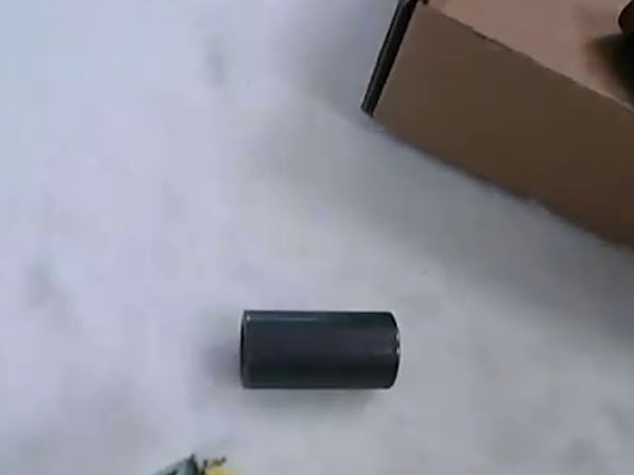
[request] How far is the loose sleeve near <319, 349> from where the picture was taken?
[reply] about 15.6 centimeters
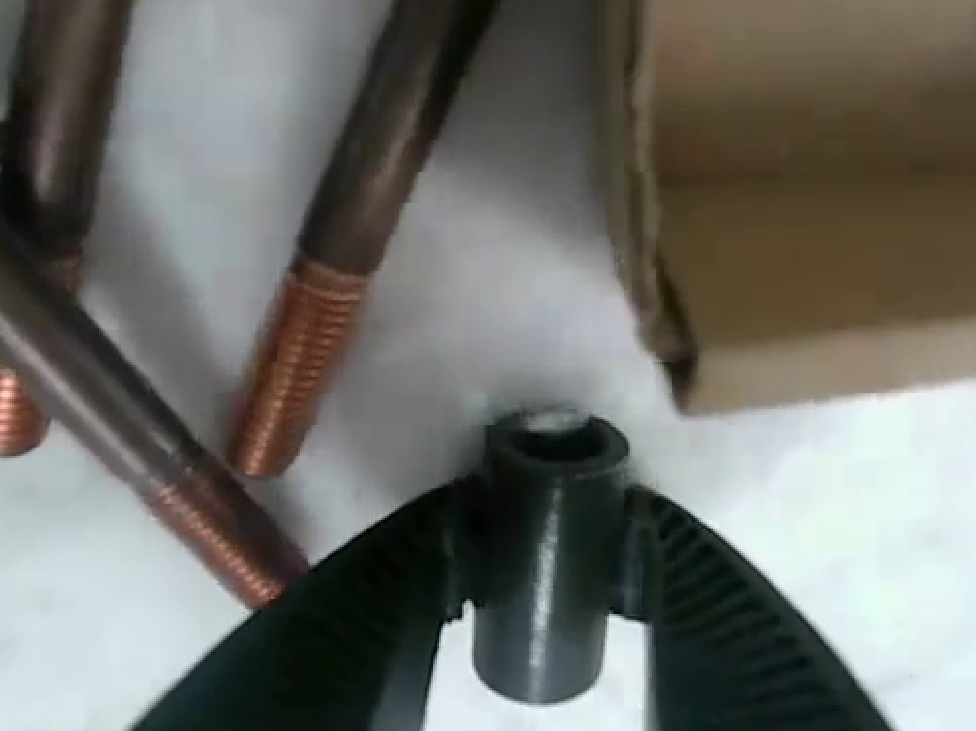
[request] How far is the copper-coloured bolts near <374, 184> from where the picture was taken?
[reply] about 9.9 centimeters
